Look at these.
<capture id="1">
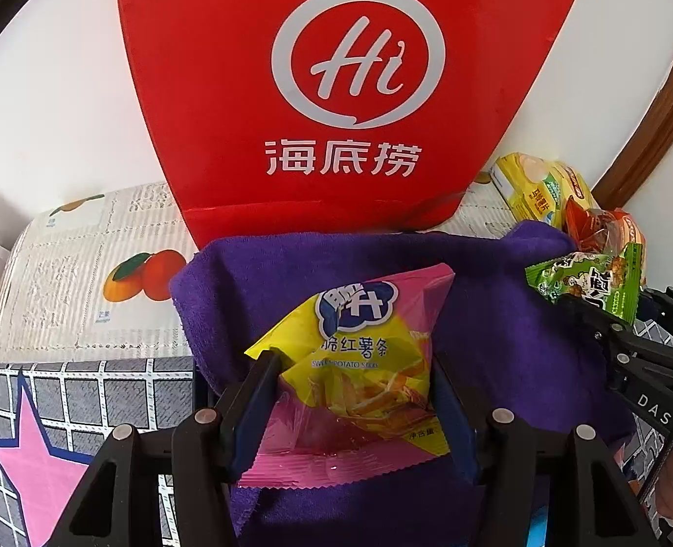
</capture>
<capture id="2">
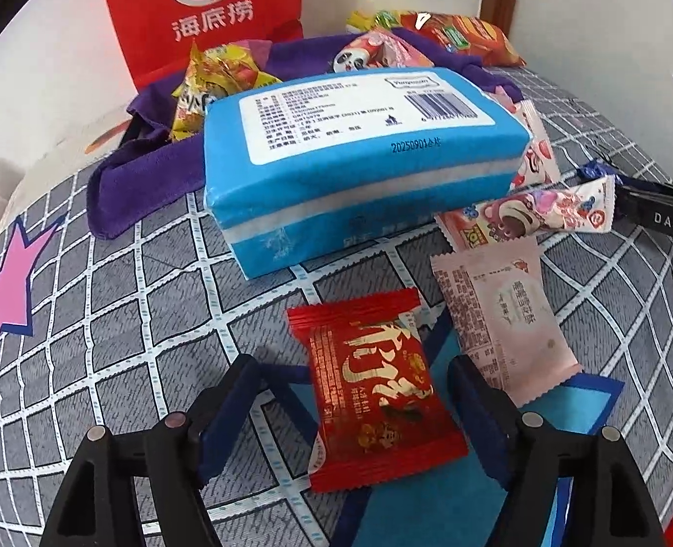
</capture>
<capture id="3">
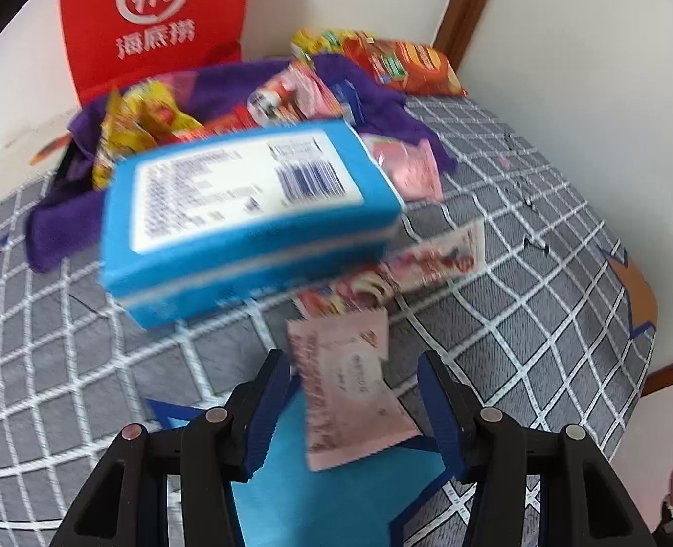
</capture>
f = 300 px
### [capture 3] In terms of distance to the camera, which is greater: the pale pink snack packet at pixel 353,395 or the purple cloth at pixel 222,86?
the purple cloth

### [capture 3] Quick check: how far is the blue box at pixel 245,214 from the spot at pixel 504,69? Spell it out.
six hundred forty-four millimetres

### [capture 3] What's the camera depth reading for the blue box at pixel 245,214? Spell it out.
one hundred twenty-nine millimetres

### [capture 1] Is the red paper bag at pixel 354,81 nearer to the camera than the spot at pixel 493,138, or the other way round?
the red paper bag at pixel 354,81

